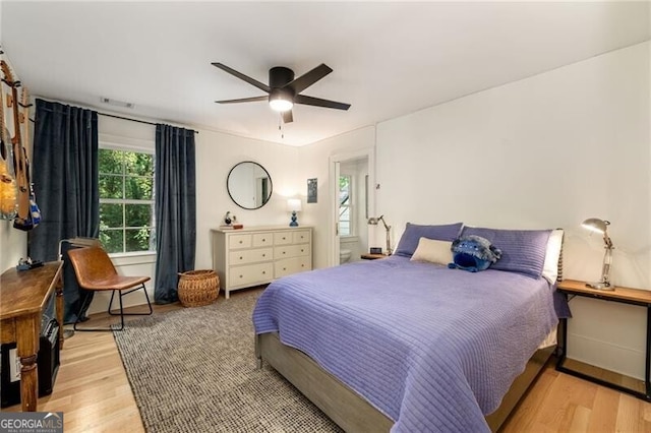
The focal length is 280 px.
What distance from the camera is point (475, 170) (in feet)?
9.44

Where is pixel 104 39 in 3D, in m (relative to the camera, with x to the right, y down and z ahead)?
(-1.53, -1.23, 1.96)

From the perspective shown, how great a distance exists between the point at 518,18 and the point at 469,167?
4.60 feet

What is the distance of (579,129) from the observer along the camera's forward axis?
227 centimetres

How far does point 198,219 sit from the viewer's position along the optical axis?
401 cm

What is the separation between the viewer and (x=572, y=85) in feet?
7.54

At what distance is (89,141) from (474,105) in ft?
13.6

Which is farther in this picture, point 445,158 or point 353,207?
point 353,207

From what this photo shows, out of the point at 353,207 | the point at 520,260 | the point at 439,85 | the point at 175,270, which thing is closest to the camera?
the point at 520,260

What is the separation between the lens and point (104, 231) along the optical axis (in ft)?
11.1

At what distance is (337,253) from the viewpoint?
448cm

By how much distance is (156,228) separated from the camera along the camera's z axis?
3.62 metres

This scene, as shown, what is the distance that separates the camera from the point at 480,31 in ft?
6.12

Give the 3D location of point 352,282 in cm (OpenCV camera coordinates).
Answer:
(19, 45, 195)

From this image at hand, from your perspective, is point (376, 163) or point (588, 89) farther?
point (376, 163)

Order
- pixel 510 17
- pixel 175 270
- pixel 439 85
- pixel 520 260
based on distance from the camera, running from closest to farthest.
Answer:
pixel 510 17 < pixel 520 260 < pixel 439 85 < pixel 175 270

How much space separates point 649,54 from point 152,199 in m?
4.93

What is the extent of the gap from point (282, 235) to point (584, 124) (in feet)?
11.7

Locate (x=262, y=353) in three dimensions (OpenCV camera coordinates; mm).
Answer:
(-463, 1012, 2098)

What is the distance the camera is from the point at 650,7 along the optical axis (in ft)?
5.58

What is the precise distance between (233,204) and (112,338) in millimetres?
2241

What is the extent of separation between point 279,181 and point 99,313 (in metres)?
2.97

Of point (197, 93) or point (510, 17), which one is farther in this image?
point (197, 93)
